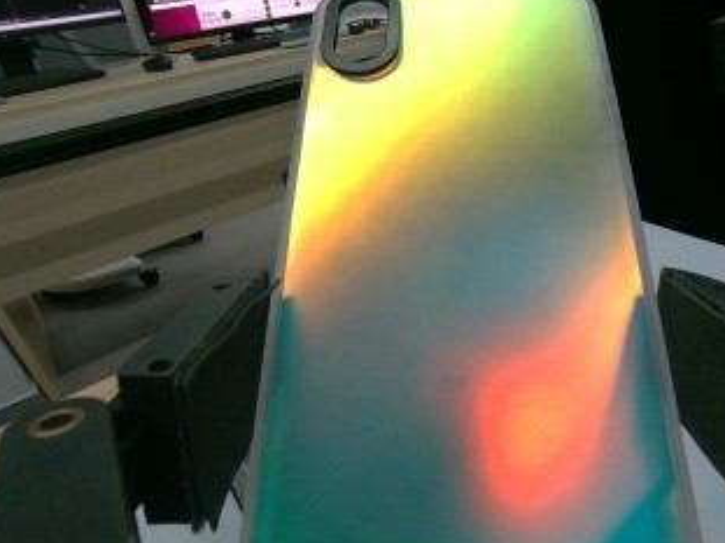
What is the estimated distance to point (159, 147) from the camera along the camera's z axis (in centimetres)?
134.8

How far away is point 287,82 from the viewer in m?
1.158

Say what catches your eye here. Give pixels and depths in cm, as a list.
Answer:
- case (462, 294): 8.7 cm

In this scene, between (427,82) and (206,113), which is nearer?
(427,82)

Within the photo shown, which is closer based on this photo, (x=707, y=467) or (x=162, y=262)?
(x=707, y=467)

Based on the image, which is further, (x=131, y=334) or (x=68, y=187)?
(x=131, y=334)

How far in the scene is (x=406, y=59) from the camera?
11.4 cm

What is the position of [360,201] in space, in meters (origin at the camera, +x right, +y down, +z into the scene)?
(0.000, -0.013, 0.096)

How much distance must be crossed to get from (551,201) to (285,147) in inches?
59.19

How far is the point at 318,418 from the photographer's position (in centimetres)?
8.2

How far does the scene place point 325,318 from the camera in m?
0.088

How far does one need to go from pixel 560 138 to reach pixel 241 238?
6.872 ft

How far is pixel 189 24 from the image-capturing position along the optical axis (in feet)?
5.129

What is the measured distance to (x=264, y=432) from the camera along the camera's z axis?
0.083m

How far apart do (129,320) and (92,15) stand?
91.3cm

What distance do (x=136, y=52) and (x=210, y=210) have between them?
2.111 ft

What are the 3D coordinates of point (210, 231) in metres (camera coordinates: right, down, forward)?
(-0.639, -0.169, 2.223)

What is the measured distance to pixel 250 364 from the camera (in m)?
0.084
